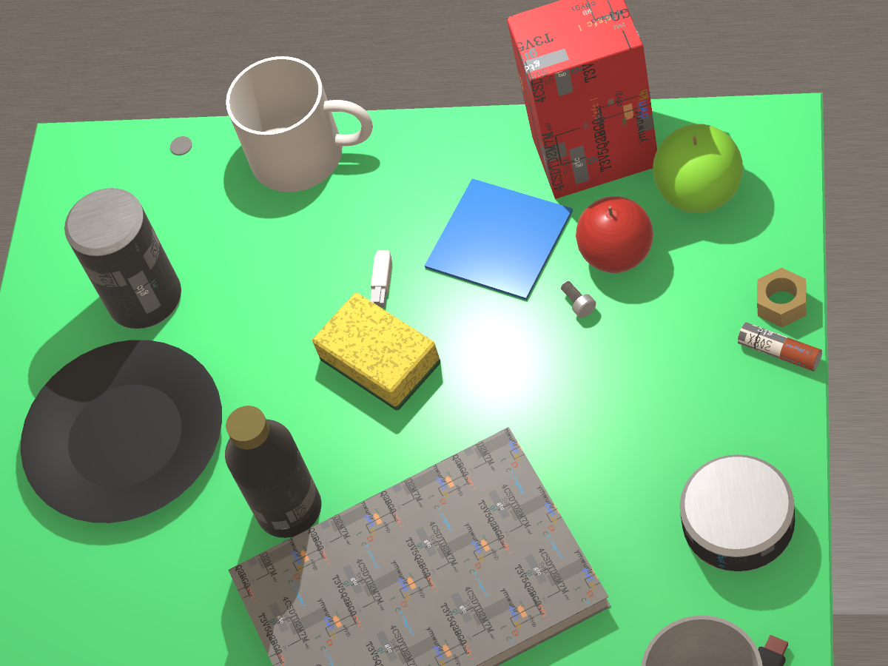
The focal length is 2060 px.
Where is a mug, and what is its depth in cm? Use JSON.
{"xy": [281, 106], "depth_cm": 183.4}
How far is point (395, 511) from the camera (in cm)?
160.5
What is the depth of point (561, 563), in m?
1.559
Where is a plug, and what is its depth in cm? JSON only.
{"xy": [381, 277], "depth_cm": 172.9}
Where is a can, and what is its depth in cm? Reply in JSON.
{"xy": [737, 513], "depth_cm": 153.8}
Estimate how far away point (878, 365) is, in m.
2.606
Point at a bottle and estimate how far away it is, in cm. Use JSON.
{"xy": [271, 473], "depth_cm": 154.7}
